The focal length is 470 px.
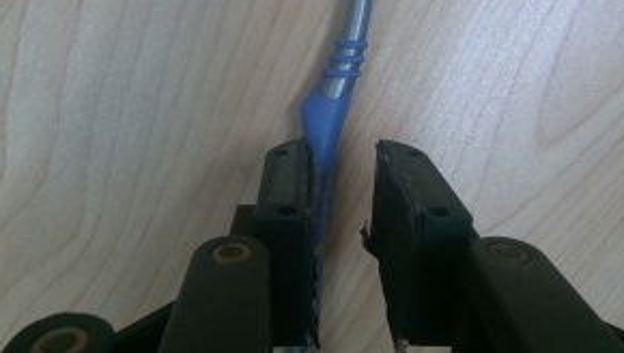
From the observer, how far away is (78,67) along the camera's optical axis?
4.51 inches

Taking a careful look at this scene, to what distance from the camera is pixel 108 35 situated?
11.3cm

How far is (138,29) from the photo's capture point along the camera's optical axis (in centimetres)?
11.3

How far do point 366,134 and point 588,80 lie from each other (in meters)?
0.06

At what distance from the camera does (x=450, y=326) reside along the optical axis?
0.08m

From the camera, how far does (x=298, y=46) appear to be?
11.3cm

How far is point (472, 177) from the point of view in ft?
0.40

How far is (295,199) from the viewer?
7.9cm

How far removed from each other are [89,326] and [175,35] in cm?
7.6

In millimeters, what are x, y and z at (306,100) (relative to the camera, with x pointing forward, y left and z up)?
(105, 1, 17)

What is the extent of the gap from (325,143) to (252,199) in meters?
0.03

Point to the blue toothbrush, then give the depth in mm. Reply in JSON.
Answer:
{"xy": [347, 57], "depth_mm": 105}

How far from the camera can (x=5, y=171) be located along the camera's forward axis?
4.74 inches

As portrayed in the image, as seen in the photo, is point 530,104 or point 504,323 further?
point 530,104

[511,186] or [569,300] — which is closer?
[569,300]

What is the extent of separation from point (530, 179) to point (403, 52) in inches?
1.81

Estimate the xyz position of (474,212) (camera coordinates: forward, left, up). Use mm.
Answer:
(122, -42, -9)
